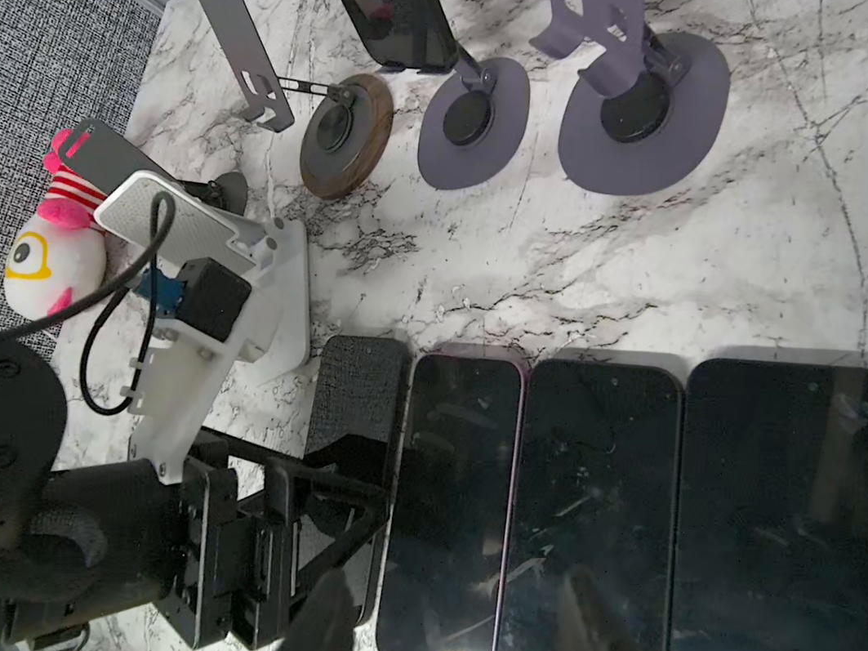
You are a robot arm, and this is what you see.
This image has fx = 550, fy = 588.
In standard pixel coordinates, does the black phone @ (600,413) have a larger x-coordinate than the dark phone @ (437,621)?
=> Yes.
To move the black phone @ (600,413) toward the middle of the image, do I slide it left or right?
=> Left.
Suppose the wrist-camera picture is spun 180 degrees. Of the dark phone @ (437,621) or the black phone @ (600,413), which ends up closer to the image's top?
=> The dark phone.
